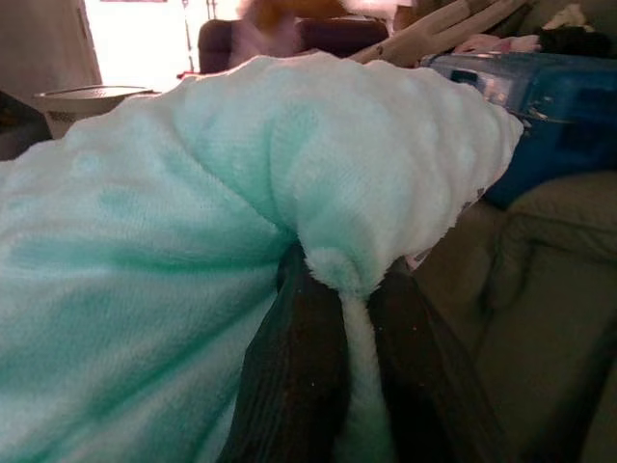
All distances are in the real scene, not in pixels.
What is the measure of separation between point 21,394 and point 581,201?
62.1 cm

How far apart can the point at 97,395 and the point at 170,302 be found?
0.021 metres

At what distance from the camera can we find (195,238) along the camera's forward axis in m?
0.087

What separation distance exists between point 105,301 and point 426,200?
2.66 inches

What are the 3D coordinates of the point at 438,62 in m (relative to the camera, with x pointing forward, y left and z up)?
(1.007, -0.348, 0.440)

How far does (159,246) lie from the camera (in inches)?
3.33

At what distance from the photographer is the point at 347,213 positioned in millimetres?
72

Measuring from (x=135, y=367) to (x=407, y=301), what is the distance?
5.2cm

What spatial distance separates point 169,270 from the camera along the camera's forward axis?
0.283ft

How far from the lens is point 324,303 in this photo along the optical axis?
6.8 cm

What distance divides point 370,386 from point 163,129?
80mm

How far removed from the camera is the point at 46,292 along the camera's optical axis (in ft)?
0.249

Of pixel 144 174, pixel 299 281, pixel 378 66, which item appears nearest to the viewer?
pixel 299 281

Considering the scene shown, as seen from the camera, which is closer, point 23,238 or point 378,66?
point 23,238

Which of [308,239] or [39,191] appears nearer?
[308,239]

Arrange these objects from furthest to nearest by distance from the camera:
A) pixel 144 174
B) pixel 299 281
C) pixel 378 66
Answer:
pixel 378 66 → pixel 144 174 → pixel 299 281

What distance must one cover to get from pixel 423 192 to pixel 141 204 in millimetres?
62

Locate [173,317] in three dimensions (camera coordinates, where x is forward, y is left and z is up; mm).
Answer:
(80, 27, -18)

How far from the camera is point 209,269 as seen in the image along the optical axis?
90mm

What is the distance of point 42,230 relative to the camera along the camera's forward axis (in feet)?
0.275

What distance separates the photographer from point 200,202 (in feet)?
0.290

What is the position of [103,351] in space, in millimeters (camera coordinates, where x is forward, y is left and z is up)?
(74, 38, -23)
